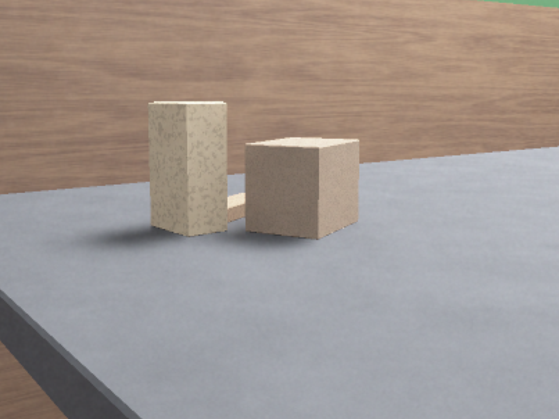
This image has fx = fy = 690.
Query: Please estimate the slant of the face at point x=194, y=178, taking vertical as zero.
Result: 0°
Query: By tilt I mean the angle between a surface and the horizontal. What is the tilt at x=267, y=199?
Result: 90°
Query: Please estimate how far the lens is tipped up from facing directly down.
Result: 80°
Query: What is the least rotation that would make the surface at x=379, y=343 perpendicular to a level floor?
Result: 90°
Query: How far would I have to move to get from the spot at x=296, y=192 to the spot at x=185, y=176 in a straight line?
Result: 8 cm
